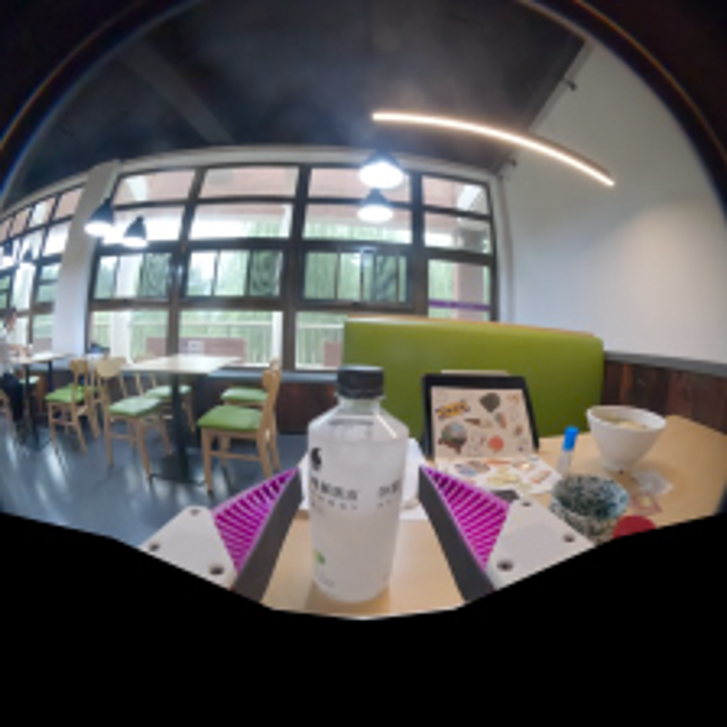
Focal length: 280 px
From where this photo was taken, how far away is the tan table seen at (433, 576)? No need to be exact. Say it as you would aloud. twenty centimetres
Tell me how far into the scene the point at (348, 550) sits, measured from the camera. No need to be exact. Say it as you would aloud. sixteen centimetres
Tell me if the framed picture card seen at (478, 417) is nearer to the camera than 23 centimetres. no
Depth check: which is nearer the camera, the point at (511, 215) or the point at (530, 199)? the point at (530, 199)
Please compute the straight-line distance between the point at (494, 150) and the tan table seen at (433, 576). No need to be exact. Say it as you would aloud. three hundred sixty-eight centimetres
